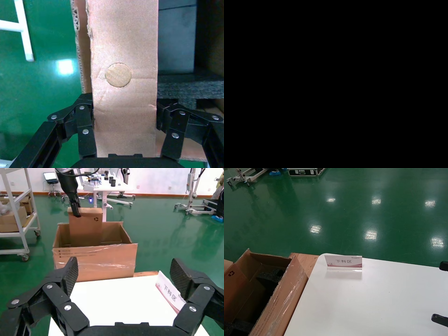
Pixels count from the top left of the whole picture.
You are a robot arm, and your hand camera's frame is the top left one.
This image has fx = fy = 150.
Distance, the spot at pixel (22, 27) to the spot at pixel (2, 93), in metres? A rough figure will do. I'd say 0.71 metres.
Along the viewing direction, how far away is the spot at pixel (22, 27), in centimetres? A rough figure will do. The depth is 122 centimetres.
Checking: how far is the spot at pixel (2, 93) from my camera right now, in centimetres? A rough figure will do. The camera is 146 centimetres from the spot at pixel (2, 93).
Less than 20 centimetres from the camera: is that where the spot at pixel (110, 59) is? Yes
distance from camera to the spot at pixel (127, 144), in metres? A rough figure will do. Approximately 0.14 metres.
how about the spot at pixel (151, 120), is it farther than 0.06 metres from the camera Yes
